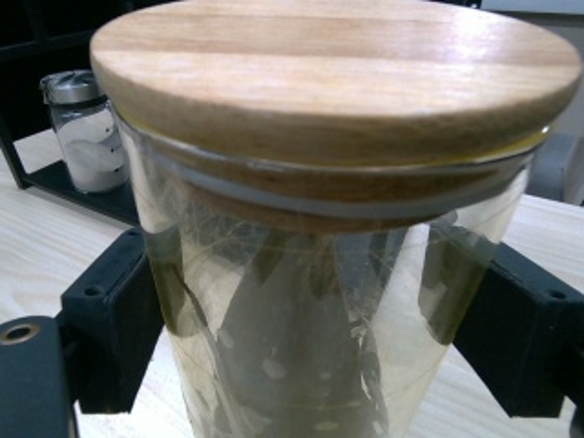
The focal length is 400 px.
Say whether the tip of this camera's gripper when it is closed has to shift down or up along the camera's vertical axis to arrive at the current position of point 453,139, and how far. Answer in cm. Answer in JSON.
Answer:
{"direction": "up", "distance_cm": 1.6}

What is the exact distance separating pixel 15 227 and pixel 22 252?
0.047 meters

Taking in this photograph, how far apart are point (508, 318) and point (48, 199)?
429 millimetres

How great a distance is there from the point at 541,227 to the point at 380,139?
41.2 cm

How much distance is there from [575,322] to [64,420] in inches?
2.99

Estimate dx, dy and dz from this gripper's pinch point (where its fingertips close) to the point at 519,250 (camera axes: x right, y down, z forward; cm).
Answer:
(19.2, 1.9, 23.8)

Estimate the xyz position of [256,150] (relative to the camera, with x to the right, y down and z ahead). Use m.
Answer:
(-0.003, -0.006, 0.037)

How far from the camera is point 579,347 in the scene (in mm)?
69

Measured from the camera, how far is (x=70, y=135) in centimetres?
34.9

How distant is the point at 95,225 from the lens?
0.356 m

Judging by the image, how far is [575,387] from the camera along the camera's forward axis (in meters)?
0.067

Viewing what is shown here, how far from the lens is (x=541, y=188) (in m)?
1.772

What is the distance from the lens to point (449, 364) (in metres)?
0.250

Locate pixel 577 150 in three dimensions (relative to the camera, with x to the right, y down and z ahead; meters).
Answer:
(1.156, -0.278, 1.686)

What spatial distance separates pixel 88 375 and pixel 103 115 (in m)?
0.342

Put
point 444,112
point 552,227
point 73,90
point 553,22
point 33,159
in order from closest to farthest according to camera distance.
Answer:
point 444,112 → point 73,90 → point 552,227 → point 33,159 → point 553,22

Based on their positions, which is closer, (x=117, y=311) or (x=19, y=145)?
(x=117, y=311)

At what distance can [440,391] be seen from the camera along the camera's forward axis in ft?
0.769

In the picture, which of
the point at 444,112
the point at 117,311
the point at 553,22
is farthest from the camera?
the point at 553,22

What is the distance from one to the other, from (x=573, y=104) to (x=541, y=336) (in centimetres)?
157.7

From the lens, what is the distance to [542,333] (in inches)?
2.66

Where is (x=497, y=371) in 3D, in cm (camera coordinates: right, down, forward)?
(3.8, 2.8, 7.6)

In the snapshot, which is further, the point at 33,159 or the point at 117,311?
the point at 33,159

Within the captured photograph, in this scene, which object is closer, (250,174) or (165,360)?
(250,174)

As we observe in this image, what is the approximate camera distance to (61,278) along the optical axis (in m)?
0.296

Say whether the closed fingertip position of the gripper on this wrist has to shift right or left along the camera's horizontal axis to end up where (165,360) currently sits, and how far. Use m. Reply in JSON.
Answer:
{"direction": "left", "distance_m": 0.080}

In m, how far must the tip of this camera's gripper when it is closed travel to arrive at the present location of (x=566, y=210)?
0.399
